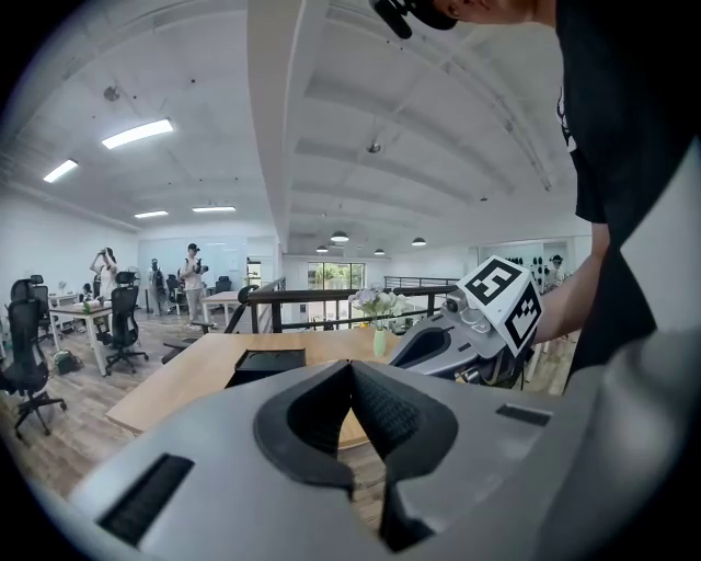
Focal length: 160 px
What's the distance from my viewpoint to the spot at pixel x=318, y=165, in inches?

135.0 inches.

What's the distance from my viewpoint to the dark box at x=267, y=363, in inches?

20.7 inches.

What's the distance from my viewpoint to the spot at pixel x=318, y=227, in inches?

262.8 inches.

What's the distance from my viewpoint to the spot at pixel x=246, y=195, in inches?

169.2 inches.

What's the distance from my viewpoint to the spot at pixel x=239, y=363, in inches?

18.9 inches.

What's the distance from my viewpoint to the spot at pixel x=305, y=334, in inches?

39.5 inches.

